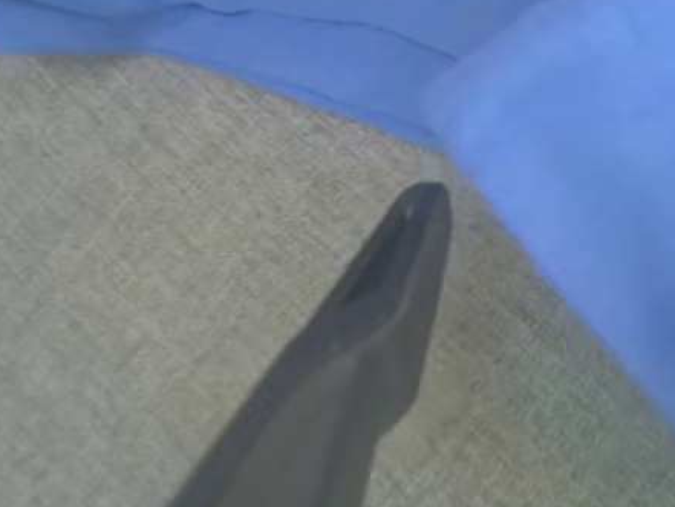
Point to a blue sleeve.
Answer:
[658, 48]

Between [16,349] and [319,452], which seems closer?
[319,452]

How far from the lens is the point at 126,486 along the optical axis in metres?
0.150

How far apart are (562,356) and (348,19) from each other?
0.238 feet

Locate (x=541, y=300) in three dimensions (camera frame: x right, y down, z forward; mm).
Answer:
(36, 9, 134)

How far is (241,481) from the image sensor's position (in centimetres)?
7.4

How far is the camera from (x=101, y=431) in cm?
15.3

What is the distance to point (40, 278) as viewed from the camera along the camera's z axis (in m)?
0.158

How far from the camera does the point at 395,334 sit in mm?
88

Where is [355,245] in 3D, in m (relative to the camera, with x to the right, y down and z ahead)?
(0.004, -0.001, 0.143)

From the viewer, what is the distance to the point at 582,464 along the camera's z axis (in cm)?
13.1

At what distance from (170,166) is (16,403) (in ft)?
0.158

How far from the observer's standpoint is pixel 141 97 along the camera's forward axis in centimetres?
15.5

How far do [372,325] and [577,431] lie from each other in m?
0.063

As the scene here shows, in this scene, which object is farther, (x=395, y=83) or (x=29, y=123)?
(x=29, y=123)

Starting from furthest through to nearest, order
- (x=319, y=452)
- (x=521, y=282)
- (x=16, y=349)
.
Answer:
(x=16, y=349) > (x=521, y=282) > (x=319, y=452)

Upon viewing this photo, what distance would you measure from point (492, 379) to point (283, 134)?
0.059 metres

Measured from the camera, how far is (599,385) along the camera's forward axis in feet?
0.429
